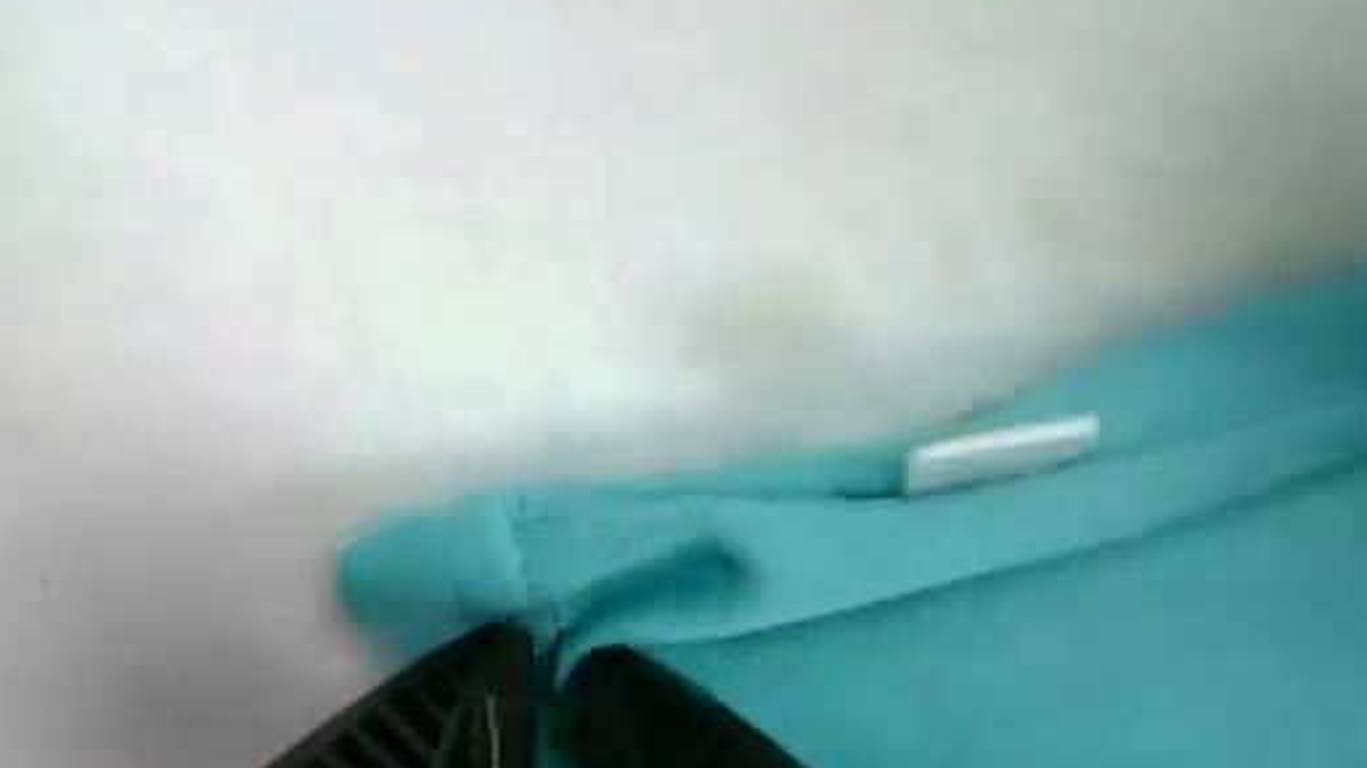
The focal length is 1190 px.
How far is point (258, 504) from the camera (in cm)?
12.9
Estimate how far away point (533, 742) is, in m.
0.124
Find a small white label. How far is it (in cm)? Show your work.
Location: (1029, 448)
Edge pixels: (903, 471), (1099, 436)
Size in pixels = sqrt((1099 - 903)**2 + (471 - 436)**2) = 199 px
Actual size ~ 2.0 cm
Distance = focal length * actual size / size in pixels = 1190 * 2.0 / 199 = 12.0 cm
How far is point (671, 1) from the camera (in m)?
0.110
